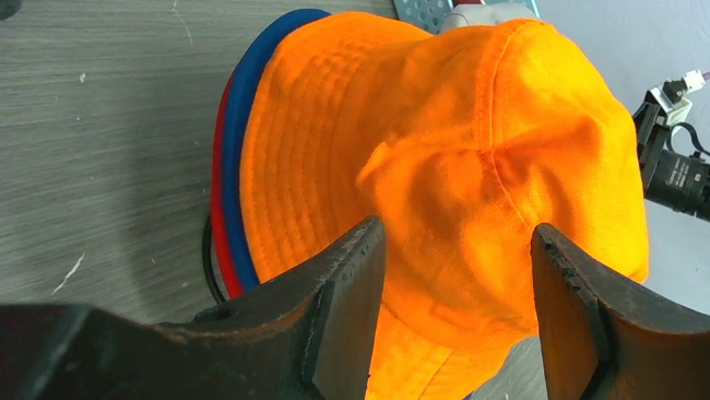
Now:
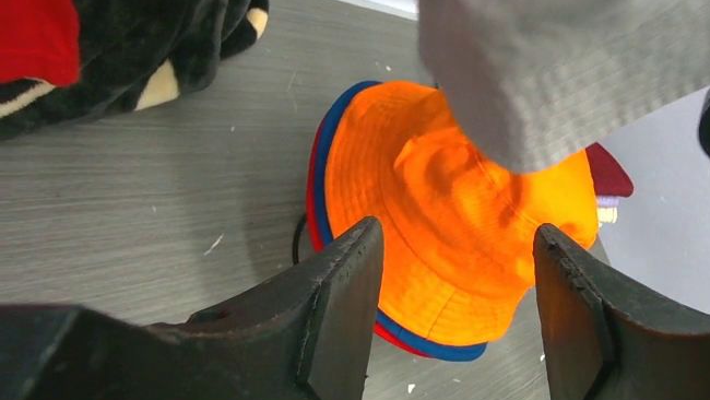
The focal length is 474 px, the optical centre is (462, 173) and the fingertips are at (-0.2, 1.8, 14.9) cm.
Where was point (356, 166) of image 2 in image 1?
[291, 169]
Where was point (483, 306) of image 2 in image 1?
[484, 361]
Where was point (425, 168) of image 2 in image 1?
[409, 189]
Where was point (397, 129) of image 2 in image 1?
[356, 111]
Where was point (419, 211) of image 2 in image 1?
[403, 260]
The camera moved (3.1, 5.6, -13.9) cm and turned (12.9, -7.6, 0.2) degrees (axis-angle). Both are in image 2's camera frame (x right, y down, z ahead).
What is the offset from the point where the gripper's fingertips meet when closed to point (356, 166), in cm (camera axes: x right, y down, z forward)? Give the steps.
Same point in image 1: (291, 169)
Lens distortion: small
With the camera's turn undone = (291, 169) rotated by (-12.9, 7.6, -0.2) degrees = (356, 276)
Parallax in y = 276 - 166 = 110 px
Pixels from centre = 276 - 173 = 103 px
Depth = (focal length × move down - pixels from centre × move ahead) / parallax = (474 × 5.6 - 103 × (-13.9)) / 110 = (2654.4 - (-1431.7)) / 110 = 4086.1 / 110 = 37.1 cm
Right of the camera = (x - centre x) × depth / focal length = (356 - 462) × 37.1 / 474 = -8.3 cm
Down from the camera = (y - centre y) × depth / focal length = (166 - 173) × 37.1 / 474 = -0.5 cm
From the fingertips = (right, down, depth) - fingertips = (-8.3, -0.5, 37.1) - (-0.2, 1.8, 14.9) = (-8.1, -2.3, 22.2) cm
If I closed now, would that point be between the fingertips? no
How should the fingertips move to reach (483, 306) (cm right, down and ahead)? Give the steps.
Same point in image 1: (484, 361)
Lens distortion: small
With the camera's turn undone = (484, 361) rotated by (-12.9, 7.6, -0.2) degrees = (556, 504)
Parallax in y = 504 - 306 = 198 px
Pixels from centre = 504 - 173 = 331 px
Depth = (focal length × move down - pixels from centre × move ahead) / parallax = (474 × 5.6 - 331 × (-13.9)) / 198 = (2654.4 - (-4600.9)) / 198 = 7255.3 / 198 = 36.6 cm
Right of the camera = (x - centre x) × depth / focal length = (483 - 462) × 36.6 / 474 = 1.6 cm
Down from the camera = (y - centre y) × depth / focal length = (306 - 173) × 36.6 / 474 = 10.3 cm
From the fingertips = (right, down, depth) - fingertips = (1.6, 10.3, 36.6) - (-0.2, 1.8, 14.9) = (1.8, 8.5, 21.7) cm
If I closed now, would that point be between the fingertips? no
